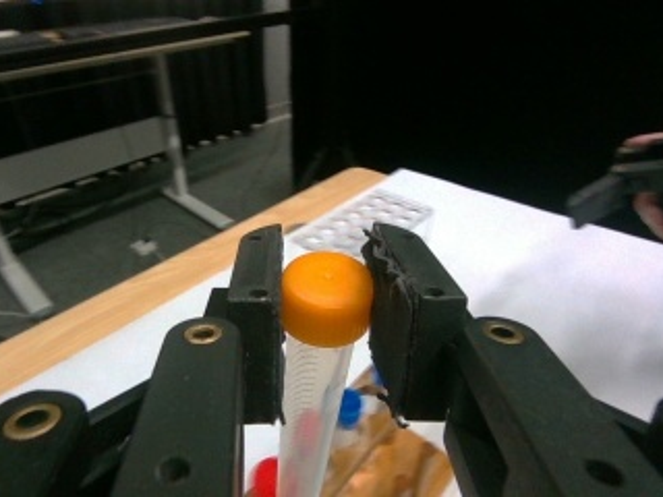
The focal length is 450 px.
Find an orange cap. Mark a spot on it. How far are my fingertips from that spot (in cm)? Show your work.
Where the fingertips would meet: pixel (322, 279), depth ≈ 11.4 cm
Orange cap: pixel (326, 299), depth ≈ 8.8 cm
Ahead = object depth - fingertip depth = 8.8 - 11.4 = -2.6 cm
Right of the fingertips ≈ -0.1 cm
Down from the fingertips ≈ 0.2 cm
Distance = √(ahead² + right² + down²) = √((-2.6)² + (-0.1)² + 0.2²) = 2.6 cm
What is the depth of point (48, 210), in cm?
204.5
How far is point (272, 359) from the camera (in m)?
0.078
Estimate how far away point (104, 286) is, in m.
1.561
